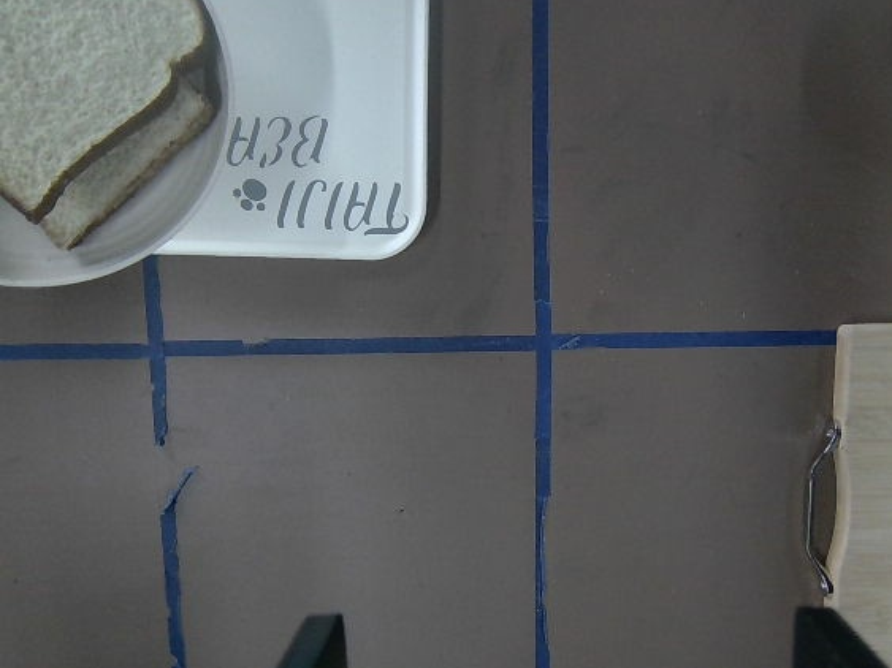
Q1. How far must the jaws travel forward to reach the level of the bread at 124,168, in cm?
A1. About 20.1 centimeters

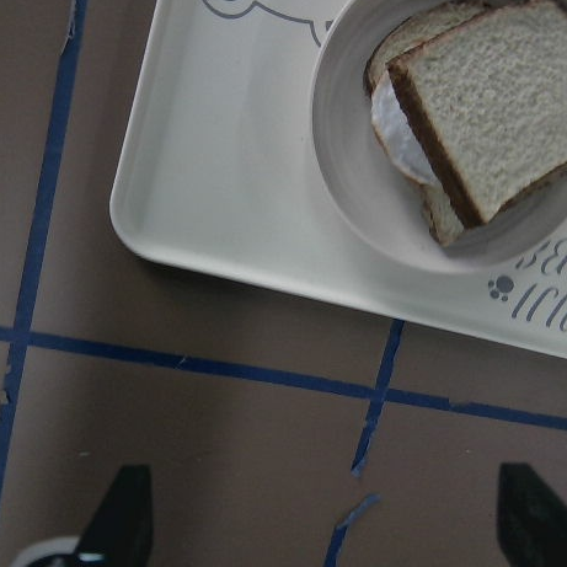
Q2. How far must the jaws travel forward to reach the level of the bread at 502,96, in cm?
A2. About 16.6 centimeters

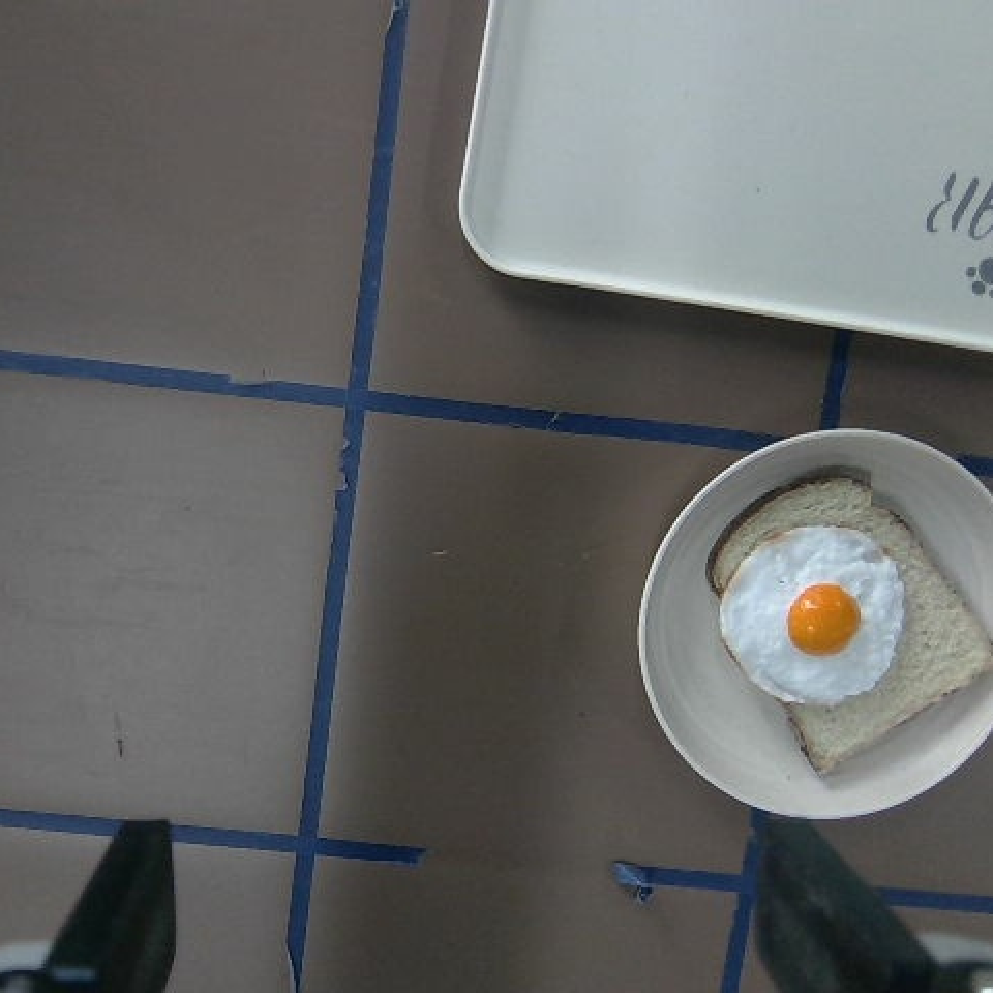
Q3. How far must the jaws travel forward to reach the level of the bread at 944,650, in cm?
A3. About 31.9 centimeters

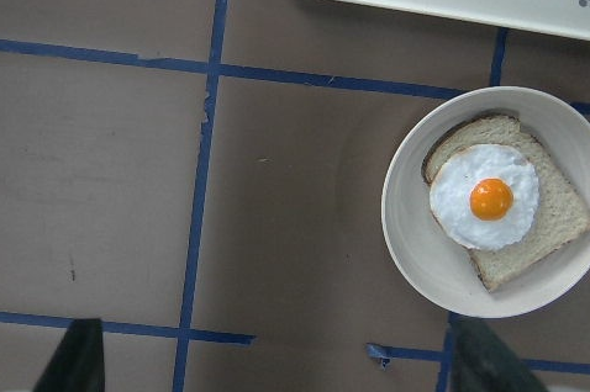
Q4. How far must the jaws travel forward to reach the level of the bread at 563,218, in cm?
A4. About 32.1 centimeters

